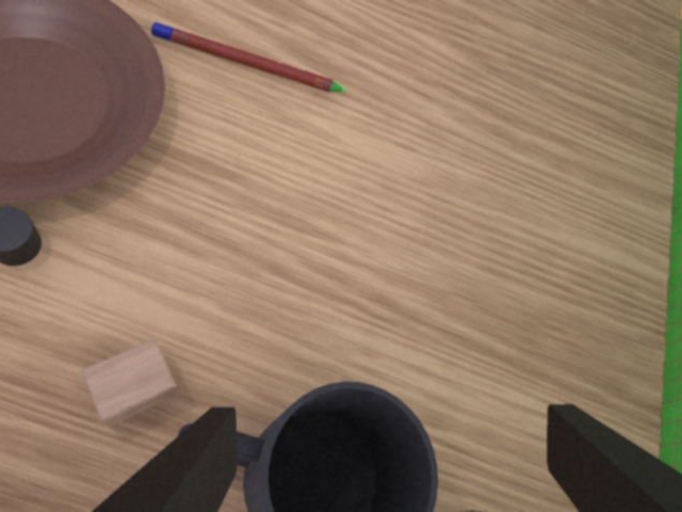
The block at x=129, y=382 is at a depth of twenty-eight centimetres.
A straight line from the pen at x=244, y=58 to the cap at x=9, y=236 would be nineteen centimetres long.
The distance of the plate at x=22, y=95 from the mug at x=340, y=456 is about twenty-nine centimetres.
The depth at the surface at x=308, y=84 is forty-one centimetres.
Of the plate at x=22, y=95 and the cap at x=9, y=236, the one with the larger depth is the plate.
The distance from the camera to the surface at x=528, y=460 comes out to thirty-five centimetres.
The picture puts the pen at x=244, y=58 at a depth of forty centimetres.
